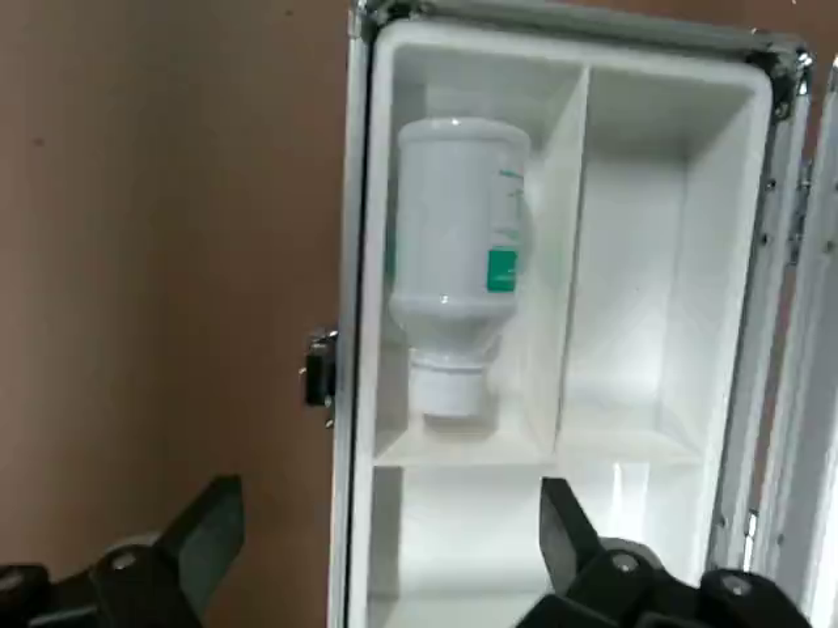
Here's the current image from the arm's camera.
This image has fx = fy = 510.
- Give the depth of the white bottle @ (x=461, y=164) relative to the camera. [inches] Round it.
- Roughly 6 in from the viewpoint.
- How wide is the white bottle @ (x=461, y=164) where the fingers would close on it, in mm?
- Something like 40 mm.
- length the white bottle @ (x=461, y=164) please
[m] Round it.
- 0.10 m end to end.
